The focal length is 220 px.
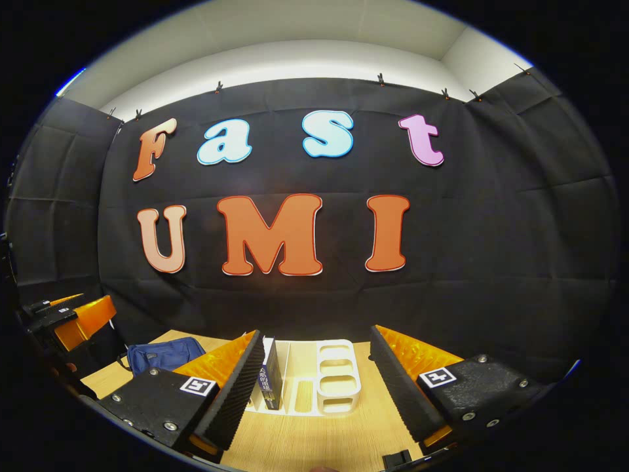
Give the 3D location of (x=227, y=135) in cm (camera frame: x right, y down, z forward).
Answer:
(-32.7, -43.9, 67.1)

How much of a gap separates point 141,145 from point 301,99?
2.430 feet

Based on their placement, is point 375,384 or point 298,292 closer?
point 375,384

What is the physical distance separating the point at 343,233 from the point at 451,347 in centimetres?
90.5

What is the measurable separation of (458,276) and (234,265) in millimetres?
915

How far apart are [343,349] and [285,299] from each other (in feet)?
1.01

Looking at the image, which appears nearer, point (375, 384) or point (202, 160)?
point (375, 384)

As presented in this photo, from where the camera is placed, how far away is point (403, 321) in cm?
77.6

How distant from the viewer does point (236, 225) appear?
0.69 meters

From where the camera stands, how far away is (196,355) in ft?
1.67

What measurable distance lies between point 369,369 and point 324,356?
252 mm

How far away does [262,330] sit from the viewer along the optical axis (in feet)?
2.49

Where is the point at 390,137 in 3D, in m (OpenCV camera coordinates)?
(0.294, -0.431, 0.693)

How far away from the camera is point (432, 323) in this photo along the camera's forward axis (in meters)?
0.78

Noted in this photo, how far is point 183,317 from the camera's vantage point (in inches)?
29.30

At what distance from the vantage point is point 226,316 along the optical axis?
2.454 ft

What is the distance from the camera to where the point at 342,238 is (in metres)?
0.71

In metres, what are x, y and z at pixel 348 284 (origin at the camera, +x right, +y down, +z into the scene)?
(0.125, 0.199, 0.735)

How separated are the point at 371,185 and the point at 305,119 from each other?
1.230 ft

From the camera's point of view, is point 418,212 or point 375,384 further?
point 418,212

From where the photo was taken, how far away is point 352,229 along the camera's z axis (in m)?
0.71
